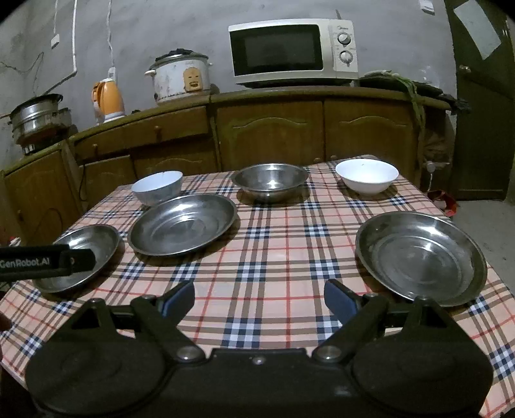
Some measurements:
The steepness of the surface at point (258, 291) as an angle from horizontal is 0°.
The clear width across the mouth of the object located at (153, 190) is 11.9 cm.
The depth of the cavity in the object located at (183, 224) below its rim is 2.6 cm.
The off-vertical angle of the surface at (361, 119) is 3°.
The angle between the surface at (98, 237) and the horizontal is 31°.
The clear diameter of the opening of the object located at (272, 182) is 14.5 cm.
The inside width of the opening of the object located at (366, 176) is 13.4 cm.
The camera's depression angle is 27°.
